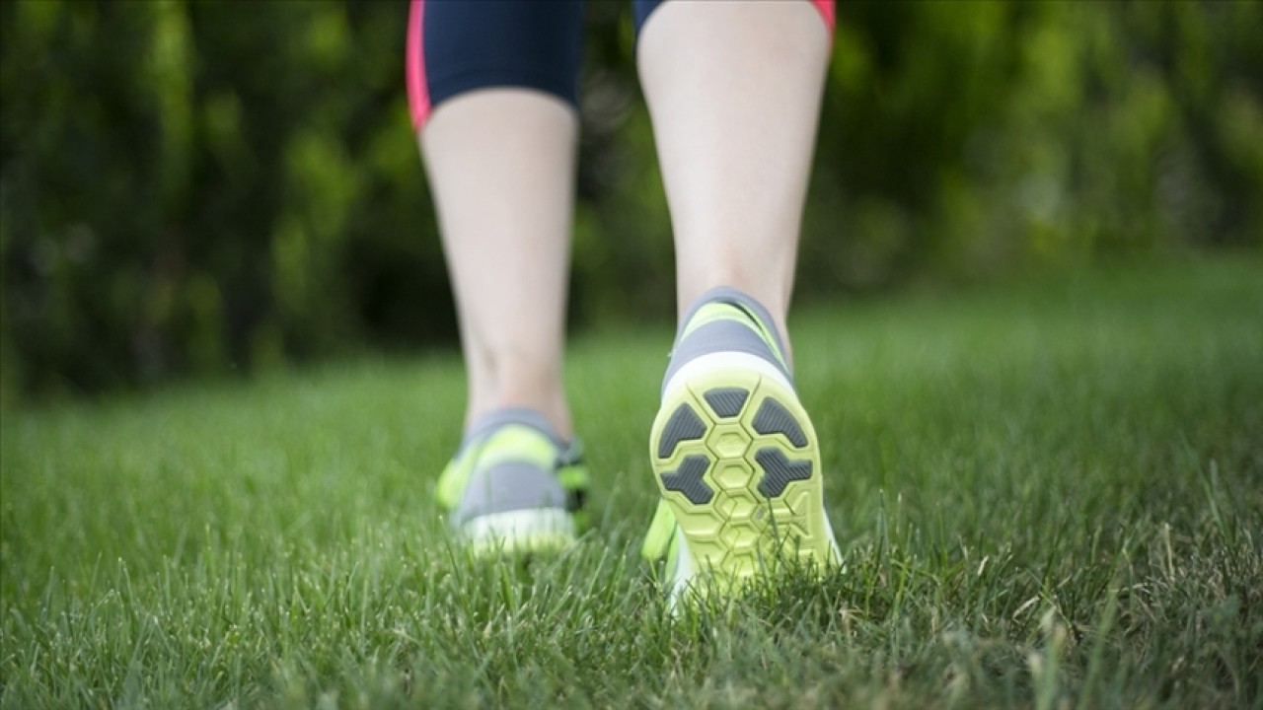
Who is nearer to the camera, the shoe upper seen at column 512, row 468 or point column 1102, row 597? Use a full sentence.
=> Of the shoe upper seen at column 512, row 468 and point column 1102, row 597, the shallower in depth is point column 1102, row 597.
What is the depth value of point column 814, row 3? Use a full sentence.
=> The z-distance from the camera to point column 814, row 3 is 1.020 m.
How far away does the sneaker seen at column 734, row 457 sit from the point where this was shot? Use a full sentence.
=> The sneaker seen at column 734, row 457 appears at a camera distance of 0.879 m.
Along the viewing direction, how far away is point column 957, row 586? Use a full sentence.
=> From the lens, point column 957, row 586 is about 0.891 m away.
